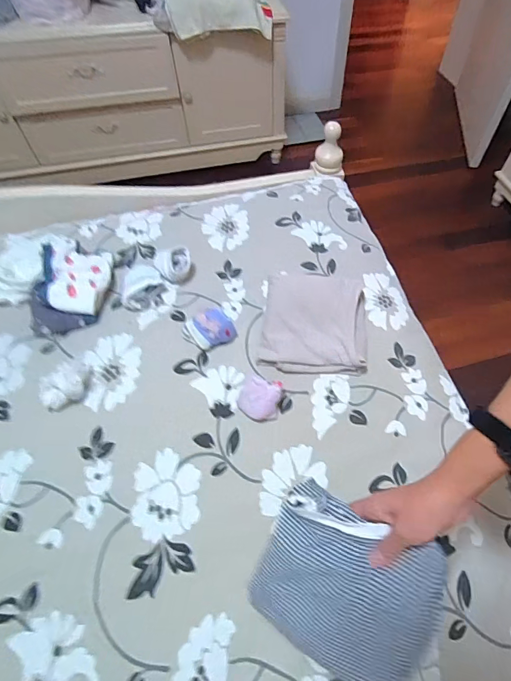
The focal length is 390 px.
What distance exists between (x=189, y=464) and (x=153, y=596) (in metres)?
0.176

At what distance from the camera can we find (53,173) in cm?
165.8

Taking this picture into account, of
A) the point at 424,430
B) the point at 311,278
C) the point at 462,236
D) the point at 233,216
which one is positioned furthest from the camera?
the point at 462,236

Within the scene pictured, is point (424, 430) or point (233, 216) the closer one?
point (424, 430)

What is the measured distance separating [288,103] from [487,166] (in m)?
1.112

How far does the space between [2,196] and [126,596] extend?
0.847 m

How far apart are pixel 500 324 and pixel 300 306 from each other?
988 mm

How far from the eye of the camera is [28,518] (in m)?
0.650

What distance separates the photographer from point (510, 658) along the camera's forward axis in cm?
51.2

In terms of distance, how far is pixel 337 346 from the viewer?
717 mm

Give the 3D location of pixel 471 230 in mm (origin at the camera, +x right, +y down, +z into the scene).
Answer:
(944, -491, 1586)

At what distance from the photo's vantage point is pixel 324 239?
87.8 centimetres

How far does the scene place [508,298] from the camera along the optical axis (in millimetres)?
1440

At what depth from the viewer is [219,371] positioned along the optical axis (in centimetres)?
74.7

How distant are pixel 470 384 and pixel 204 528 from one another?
986 mm

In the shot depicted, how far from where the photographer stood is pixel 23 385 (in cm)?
75.8

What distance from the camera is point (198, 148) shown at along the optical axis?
1.692 m

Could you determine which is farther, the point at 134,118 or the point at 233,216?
the point at 134,118

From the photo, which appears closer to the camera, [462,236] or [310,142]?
[462,236]

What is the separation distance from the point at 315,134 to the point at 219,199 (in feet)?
4.080

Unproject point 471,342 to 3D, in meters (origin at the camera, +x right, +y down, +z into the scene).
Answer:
(0.766, -0.005, 1.318)

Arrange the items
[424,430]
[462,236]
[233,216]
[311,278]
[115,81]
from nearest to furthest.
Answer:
1. [424,430]
2. [311,278]
3. [233,216]
4. [115,81]
5. [462,236]

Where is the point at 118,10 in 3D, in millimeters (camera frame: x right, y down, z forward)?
(-462, -1149, 1311)
